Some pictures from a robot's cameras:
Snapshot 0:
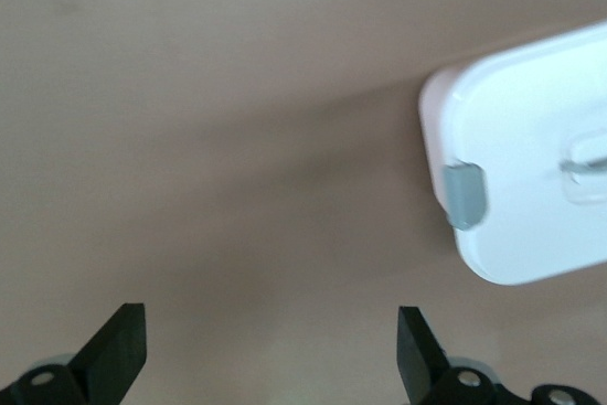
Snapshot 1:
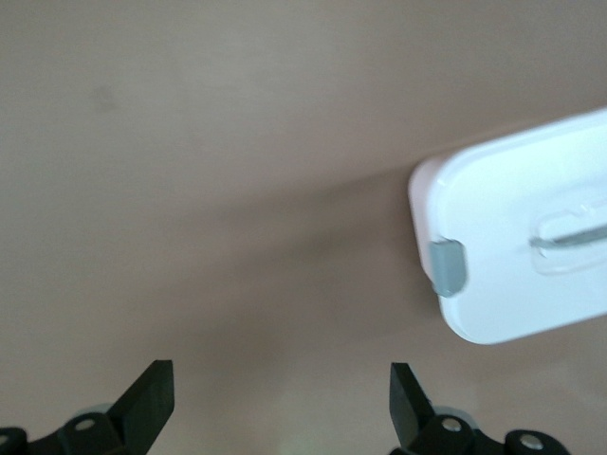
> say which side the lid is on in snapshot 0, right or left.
right
